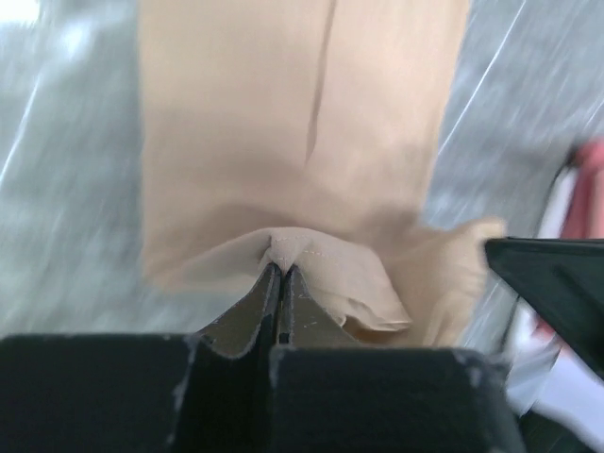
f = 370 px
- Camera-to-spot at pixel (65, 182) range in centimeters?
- 18.0 cm
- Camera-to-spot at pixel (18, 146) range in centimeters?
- 16.6 cm
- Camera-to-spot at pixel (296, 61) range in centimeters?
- 22.2 cm
